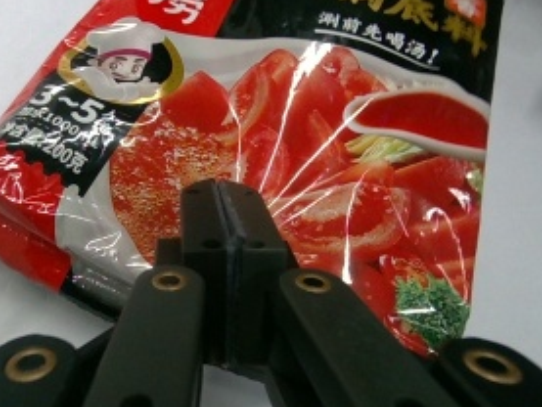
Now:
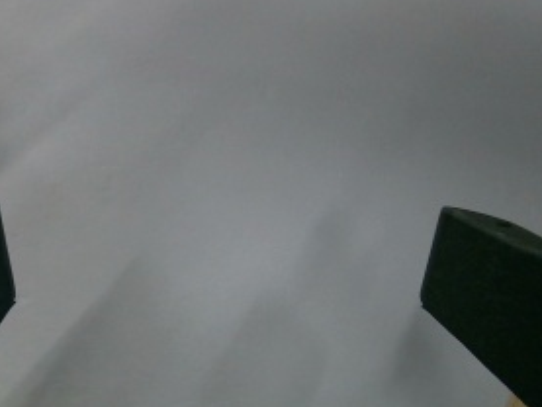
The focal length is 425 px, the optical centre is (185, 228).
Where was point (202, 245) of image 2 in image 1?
out of view
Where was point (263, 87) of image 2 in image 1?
hidden
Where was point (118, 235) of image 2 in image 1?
out of view
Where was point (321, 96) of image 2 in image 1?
hidden
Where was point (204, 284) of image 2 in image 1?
out of view
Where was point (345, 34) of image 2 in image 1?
hidden
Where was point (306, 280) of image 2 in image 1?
out of view
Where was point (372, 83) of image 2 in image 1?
hidden
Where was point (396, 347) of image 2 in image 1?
out of view
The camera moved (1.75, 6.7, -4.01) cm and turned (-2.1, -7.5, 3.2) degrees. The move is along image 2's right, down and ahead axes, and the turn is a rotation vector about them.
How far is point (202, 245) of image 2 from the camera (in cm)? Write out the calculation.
Match in image 1: out of view, so can't triangulate
Estimated depth: about 13.2 cm
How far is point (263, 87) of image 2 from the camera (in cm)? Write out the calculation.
Match in image 1: hidden, so can't triangulate
Estimated depth: about 16.6 cm
